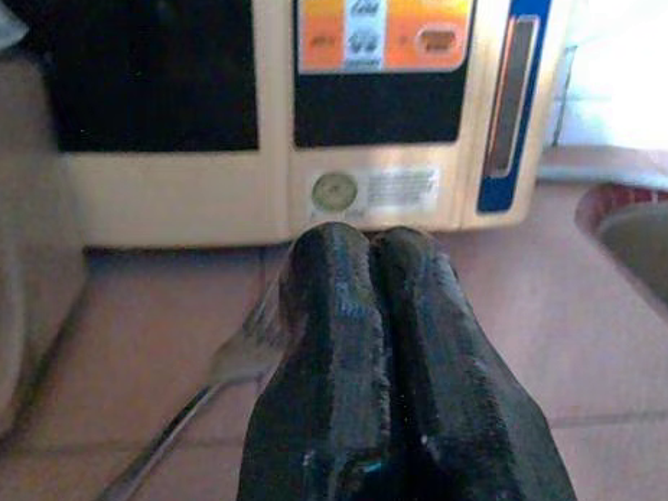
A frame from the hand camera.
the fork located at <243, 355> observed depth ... 22.7 cm
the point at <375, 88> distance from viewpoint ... 23.7 cm
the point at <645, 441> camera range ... 20.2 cm
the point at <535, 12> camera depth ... 23.3 cm
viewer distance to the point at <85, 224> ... 25.1 cm
